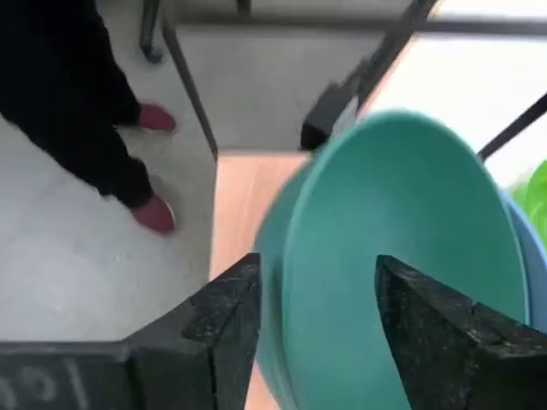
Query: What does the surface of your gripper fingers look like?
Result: They are dark with an uneven, speckled and shiny texture.
Query: How far do I shift left or right to line up with the point seen at x=528, y=273, in inches?
Result: Right: 4.5 inches
Query: Quick one: depth of the point seen at x=528, y=273, in inches?
Result: 7.4 inches
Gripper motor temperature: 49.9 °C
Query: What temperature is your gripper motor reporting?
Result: 49.9 °C
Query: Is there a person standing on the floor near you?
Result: Yes, someone's legs and feet are visible at the upper left.
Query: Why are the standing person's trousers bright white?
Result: They aren't white; the trousers are black or very dark.
